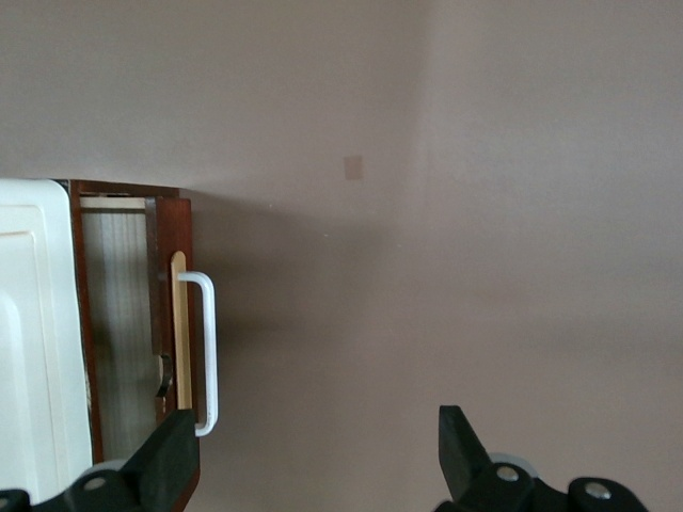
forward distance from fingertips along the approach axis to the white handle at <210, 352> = 24 cm
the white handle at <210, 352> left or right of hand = Left
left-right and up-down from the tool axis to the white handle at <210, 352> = Left 12 cm and down 8 cm
